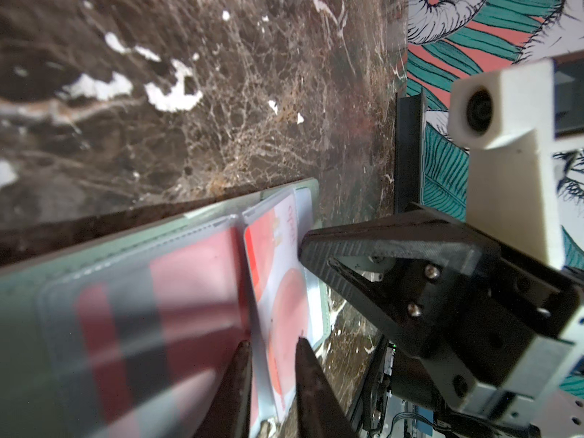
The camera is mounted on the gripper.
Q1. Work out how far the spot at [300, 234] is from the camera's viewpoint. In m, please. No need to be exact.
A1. 0.14 m

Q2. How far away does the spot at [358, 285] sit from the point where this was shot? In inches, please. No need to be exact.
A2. 6 in

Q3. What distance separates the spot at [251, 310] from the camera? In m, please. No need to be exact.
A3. 0.10 m

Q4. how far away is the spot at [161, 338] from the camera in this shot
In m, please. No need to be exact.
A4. 0.07 m

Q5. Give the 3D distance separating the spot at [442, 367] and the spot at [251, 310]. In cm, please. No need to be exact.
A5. 10 cm

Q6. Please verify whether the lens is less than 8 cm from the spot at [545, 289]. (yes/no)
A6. no

